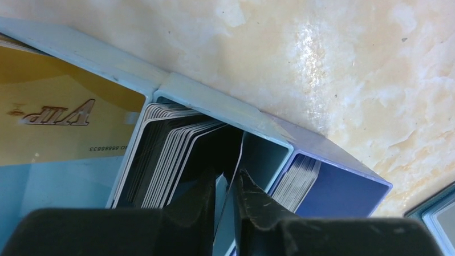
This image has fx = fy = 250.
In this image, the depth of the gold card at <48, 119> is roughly 11 cm.
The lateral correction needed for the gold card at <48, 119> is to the left.
